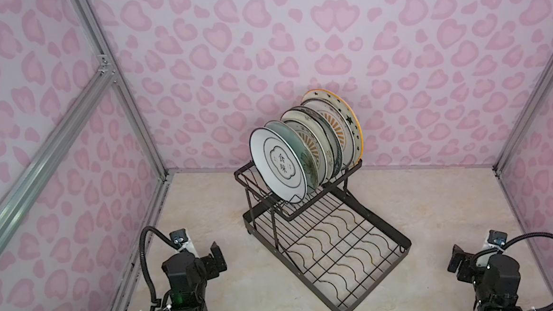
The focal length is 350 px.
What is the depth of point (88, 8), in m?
0.835
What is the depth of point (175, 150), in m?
1.204
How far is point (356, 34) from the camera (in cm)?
92.2
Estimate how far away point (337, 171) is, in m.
0.864
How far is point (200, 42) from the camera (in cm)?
93.1
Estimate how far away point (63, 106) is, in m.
0.807
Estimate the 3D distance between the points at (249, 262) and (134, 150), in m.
0.522
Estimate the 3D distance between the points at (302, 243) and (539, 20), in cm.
83.9
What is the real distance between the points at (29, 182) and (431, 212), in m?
1.019
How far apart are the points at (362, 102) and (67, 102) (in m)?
0.763
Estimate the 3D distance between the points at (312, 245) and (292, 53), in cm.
53.7
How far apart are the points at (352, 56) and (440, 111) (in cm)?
33.5
